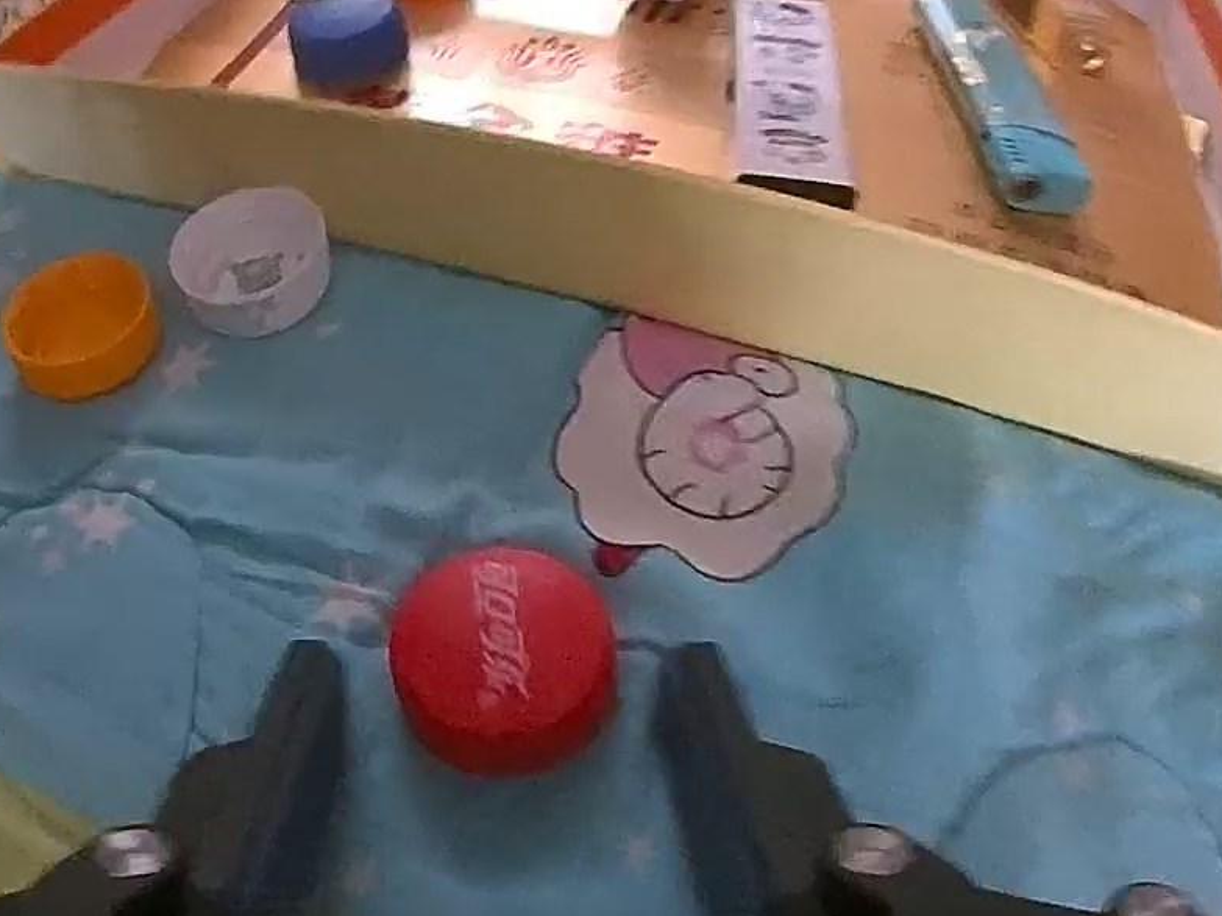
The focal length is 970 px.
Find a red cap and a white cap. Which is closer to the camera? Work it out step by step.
Red cap: at (498, 642), depth ~ 12.1 cm
White cap: at (247, 261), depth ~ 17.5 cm
Comparison: 12.1 < 17.5
Closer: red cap
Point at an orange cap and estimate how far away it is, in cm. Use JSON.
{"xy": [81, 317], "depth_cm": 16.9}
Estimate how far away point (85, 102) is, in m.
0.184
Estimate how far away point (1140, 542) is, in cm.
13.5
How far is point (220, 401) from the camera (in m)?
0.164
